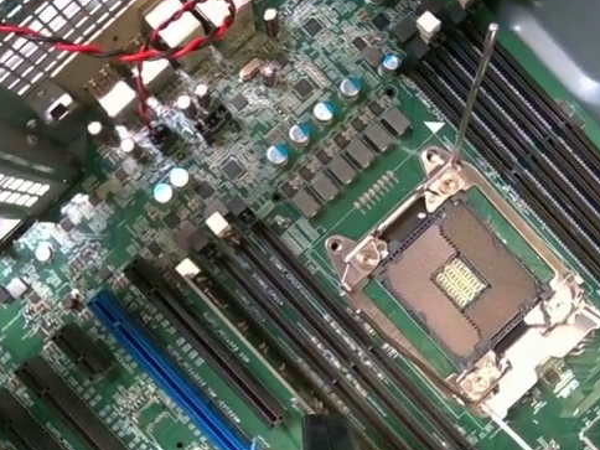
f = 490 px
**Question:** Along the viewing direction, how far away is the open CPU socket at (x=461, y=284)? Give it in inches. Roughly is fine. Leave out the unit.
**Answer:** 8

**Question:** distance from camera to pixel (x=342, y=182)? Give it in inches. Roughly is fine. Leave out the unit.
**Answer:** 8

**Question:** Does pixel (x=481, y=179) fall at a range of less than 16 in from the camera? Write 1 for yes and 0 for no.
**Answer:** 1

**Question:** Are the camera and pixel (x=574, y=386) more than 14 in apart? Write 1 for yes and 0 for no.
**Answer:** 0

**Question:** Is pixel (x=321, y=236) less than 6 in away from where the picture was taken? Write 1 for yes and 0 for no.
**Answer:** 0

